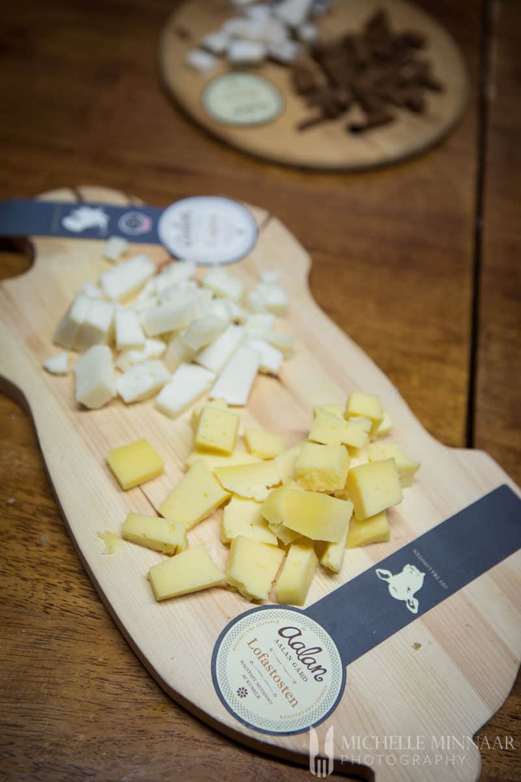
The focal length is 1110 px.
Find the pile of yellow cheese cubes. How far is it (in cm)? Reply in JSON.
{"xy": [269, 499], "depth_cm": 43.6}
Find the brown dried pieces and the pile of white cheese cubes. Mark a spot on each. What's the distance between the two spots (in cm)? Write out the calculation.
Brown dried pieces: at (365, 75), depth ≈ 65.4 cm
Pile of white cheese cubes: at (170, 333), depth ≈ 50.1 cm
Gap across the image ≈ 18.9 cm
Depth gap = 65.4 − 50.1 = 15.3 cm
Distance = √(gap across the image² + depth gap²) = √(18.9² + 15.3²) = 24.3 cm
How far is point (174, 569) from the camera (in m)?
0.43
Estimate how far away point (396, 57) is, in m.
0.67
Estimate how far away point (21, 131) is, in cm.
61.6
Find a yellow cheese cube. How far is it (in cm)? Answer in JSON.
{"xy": [309, 513], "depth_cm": 43.1}
